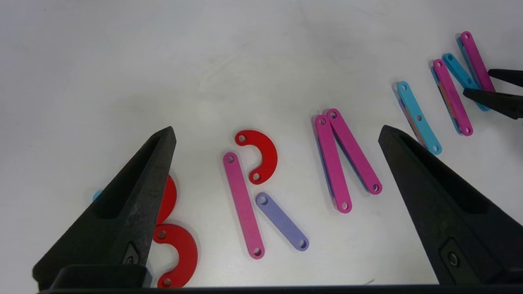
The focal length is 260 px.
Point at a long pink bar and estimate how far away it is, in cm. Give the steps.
Position in the image: (324, 129)
Endpoints: (319, 115), (345, 213)
Span in pixels = sqrt((345 - 319)^2 + (213 - 115)^2) = 101 px
True span ≈ 13.0 cm
Distance = focal length * true span / span in pixels = 260 * 13.0 / 101 = 33.5 cm
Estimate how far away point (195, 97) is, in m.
0.326
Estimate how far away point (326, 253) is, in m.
0.329
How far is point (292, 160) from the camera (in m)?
0.340
